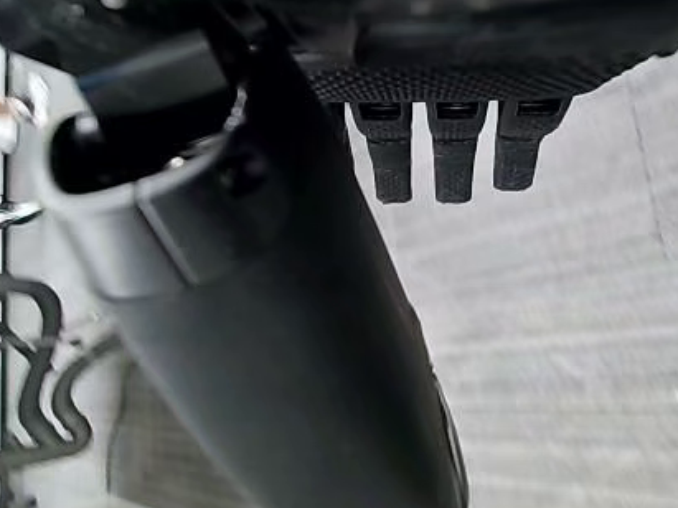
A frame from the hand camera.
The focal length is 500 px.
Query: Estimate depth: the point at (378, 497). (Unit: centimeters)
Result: I'd estimate 6.9 cm.
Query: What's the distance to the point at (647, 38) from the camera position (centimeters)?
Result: It's roughly 5.4 cm from the lens.
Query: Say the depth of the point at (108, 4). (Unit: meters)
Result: Close to 0.052 m.
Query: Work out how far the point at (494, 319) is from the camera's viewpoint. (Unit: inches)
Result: That's 29.0 in.
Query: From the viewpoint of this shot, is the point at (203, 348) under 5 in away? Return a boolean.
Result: True
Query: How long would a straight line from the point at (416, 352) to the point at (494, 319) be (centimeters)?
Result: approx 70.8 cm
